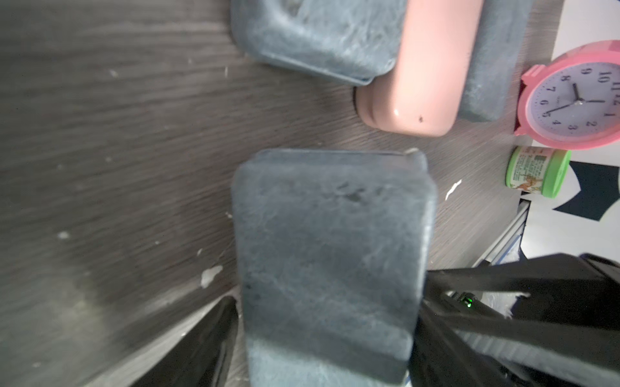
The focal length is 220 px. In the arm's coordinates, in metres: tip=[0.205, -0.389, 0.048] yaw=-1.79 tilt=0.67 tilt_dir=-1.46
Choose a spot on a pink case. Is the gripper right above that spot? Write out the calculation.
Pink case: pixel (410, 101)
Going straight down, the gripper lands at: (315, 308)
Offset right in the picture ~ 0.057 m
Offset up in the picture ~ 0.083 m
Picture right, in the arm's axes = (cos(yaw), sin(yaw)) = (cos(-1.79), sin(-1.79)) = (-0.217, -0.976)
Picture up, in the arm's axes = (-sin(yaw), cos(yaw)) = (0.976, -0.217)
Move = offset right * picture right + offset up * picture up = 0.057 * (-0.217, -0.976) + 0.083 * (0.976, -0.217) = (0.069, -0.074) m
New position = tip + move = (0.205, -0.389) + (0.069, -0.074) = (0.274, -0.463) m
Length of the move = sqrt(0.069**2 + (-0.074)**2) = 0.101 m
Lined up (within 0.02 m)? 0.101 >= 0.02, so no
